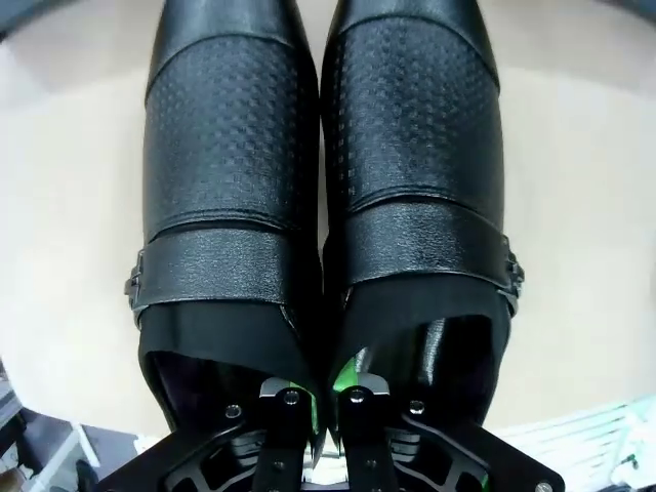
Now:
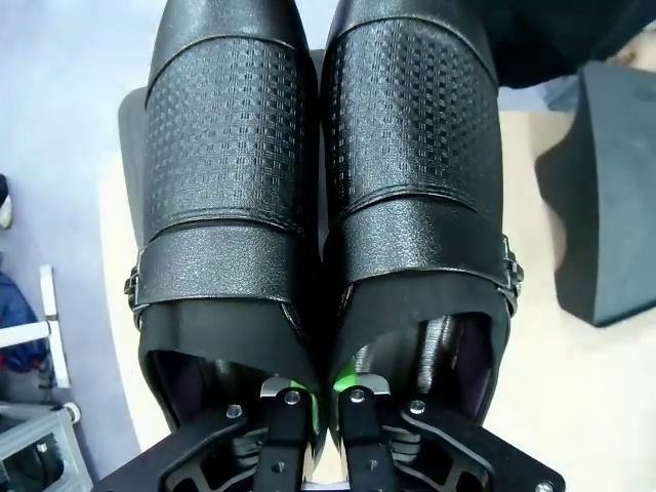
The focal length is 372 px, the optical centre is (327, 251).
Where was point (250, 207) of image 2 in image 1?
moved
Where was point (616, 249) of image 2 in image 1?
out of view
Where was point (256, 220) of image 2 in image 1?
moved
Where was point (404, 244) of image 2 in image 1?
moved
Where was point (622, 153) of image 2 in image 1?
out of view
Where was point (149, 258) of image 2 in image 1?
on the gripper
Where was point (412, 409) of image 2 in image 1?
on the gripper
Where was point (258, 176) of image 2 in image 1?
moved
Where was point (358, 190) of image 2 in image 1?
moved
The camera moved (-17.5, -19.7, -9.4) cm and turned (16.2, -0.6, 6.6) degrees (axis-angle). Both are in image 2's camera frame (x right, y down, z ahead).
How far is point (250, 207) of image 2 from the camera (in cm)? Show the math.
In image 1: it moved, so can't triangulate
Estimated depth ≈ 11.8 cm
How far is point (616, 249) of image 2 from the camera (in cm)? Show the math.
In image 1: out of view, so can't triangulate
Estimated depth ≈ 27.6 cm
